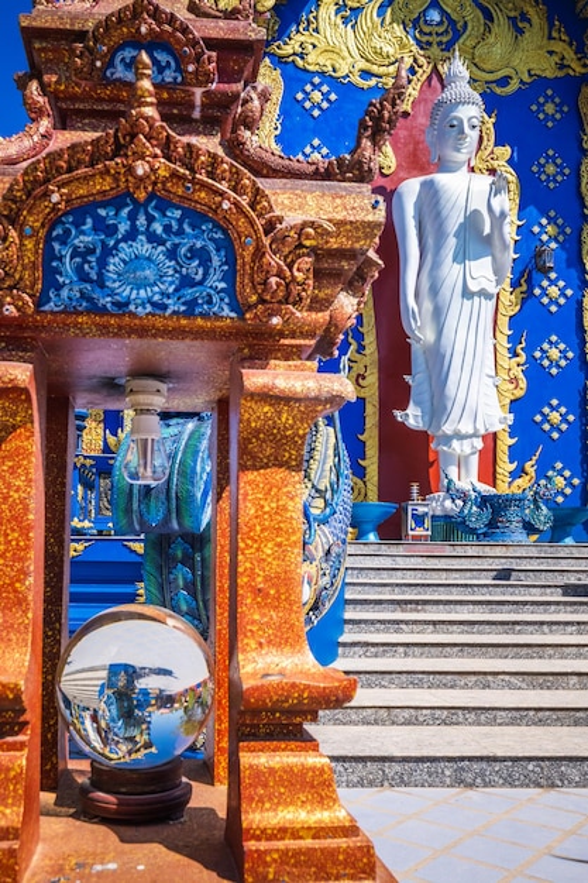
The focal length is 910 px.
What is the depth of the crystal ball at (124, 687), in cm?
159.4
